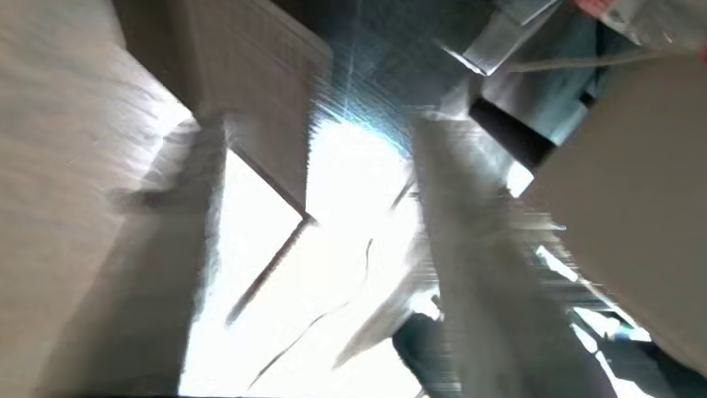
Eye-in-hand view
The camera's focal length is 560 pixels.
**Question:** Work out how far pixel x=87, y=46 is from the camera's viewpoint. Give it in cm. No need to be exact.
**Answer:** about 24 centimetres

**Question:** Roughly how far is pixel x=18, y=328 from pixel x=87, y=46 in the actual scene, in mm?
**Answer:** about 195 millimetres

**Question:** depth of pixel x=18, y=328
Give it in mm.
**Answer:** about 324 millimetres

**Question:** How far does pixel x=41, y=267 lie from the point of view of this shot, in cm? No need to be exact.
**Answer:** about 31 centimetres

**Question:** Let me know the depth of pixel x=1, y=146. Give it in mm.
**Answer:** about 231 millimetres

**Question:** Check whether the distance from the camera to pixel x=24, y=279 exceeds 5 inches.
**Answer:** yes

